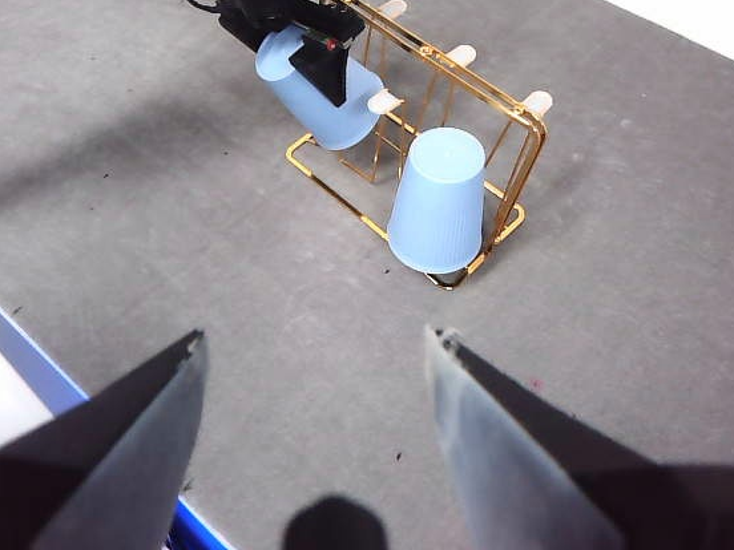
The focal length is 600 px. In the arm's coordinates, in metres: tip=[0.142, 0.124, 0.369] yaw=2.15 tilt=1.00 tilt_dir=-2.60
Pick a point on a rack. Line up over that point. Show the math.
Rack: at (540, 126)
Going straight down, the gripper lands: below the image
Offset right in the image ≈ 0.156 m
Offset up in the image ≈ 0.244 m
Image right, in the arm's axes = (cos(yaw), sin(yaw)) = (cos(2.15), sin(2.15)) = (-0.547, 0.837)
Image up, in the arm's axes = (-sin(yaw), cos(yaw)) = (-0.837, -0.547)
Move = offset right × image right + offset up × image up = 0.156 × (-0.547, 0.837) + 0.244 × (-0.837, -0.547) = (-0.290, -0.003) m
Target = tip + move = (0.142, 0.124) + (-0.290, -0.003) = (-0.148, 0.121) m
Distance to move = √((-0.290)² + (-0.003)²) = 0.290 m
Lined up already (within 0.02 m)? 0.290 ≥ 0.02, so no
